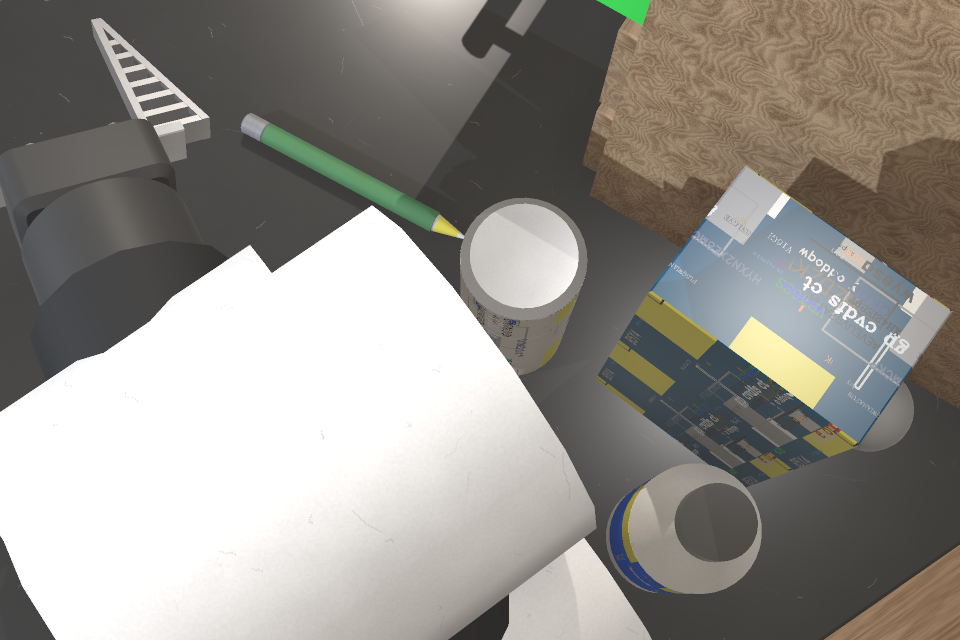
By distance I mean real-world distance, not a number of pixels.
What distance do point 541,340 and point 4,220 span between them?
0.997 ft

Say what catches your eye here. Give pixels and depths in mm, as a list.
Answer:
- bottle [685,531]: 444 mm
- marker [347,175]: 611 mm

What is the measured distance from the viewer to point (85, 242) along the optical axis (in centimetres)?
43.6

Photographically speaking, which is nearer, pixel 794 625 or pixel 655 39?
pixel 655 39

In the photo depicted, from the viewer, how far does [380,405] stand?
26.9 cm

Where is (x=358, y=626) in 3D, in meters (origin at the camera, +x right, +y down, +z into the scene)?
(-0.029, 0.073, 0.273)

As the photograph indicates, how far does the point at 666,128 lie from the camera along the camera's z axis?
50.1cm

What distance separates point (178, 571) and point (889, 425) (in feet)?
1.305

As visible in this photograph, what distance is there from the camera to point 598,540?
0.580 m

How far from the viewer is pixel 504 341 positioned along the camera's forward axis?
51.7 cm

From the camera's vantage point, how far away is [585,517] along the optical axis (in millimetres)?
297

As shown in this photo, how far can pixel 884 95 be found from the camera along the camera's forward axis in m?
0.388

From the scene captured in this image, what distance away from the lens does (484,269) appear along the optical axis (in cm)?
47.3

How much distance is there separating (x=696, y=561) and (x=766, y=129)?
17.4cm

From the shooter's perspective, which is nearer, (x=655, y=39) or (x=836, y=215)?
(x=655, y=39)

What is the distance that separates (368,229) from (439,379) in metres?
0.051

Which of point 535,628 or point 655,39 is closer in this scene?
point 535,628

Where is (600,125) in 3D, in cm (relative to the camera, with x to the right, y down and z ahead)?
(5.9, -9.5, 56.1)
